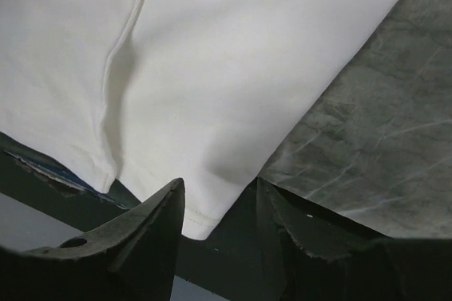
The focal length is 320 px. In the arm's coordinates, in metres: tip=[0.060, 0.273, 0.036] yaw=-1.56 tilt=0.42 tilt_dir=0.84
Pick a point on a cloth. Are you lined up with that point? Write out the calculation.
Cloth: at (234, 44)
Spot straight below the gripper: (232, 164)
Offset right in the picture ≈ -0.001 m
Offset up in the picture ≈ 0.060 m
Picture right, in the arm's axes = (cos(yaw), sin(yaw)) = (cos(-1.56), sin(-1.56)) = (0.011, -1.000)
Picture up, in the arm's axes = (-sin(yaw), cos(yaw)) = (1.000, 0.011)
Move = offset right × picture right + offset up × picture up = -0.001 × (0.011, -1.000) + 0.060 × (1.000, 0.011) = (0.060, 0.002) m
New position = tip + move = (0.060, 0.273) + (0.060, 0.002) = (0.120, 0.275) m
Length of the move = √(0.060² + 0.002²) = 0.060 m
Lined up (within 0.02 m)? 0.060 ≥ 0.02, so no
